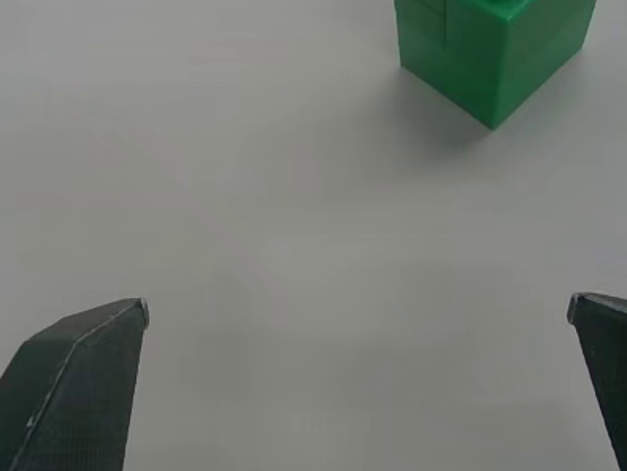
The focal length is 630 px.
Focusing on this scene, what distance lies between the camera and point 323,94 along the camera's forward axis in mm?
150

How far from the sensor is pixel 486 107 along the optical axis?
13.6cm

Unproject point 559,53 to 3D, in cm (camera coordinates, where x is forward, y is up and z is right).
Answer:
(13.7, 3.9, 5.2)

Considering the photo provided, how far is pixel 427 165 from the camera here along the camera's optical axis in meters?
0.138

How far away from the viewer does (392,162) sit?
5.51 inches

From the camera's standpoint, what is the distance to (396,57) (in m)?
0.152

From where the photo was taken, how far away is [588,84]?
0.457ft

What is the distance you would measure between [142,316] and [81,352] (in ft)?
0.082

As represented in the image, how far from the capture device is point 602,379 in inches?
3.55

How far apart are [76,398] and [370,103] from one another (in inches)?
3.99

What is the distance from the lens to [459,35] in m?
0.127

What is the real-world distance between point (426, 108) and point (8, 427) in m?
0.113

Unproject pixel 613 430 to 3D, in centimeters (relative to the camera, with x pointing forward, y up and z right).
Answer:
(8.6, -2.7, 4.1)

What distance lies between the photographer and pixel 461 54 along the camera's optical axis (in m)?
0.130

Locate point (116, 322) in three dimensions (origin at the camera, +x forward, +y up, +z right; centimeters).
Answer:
(8.5, -1.2, -2.7)
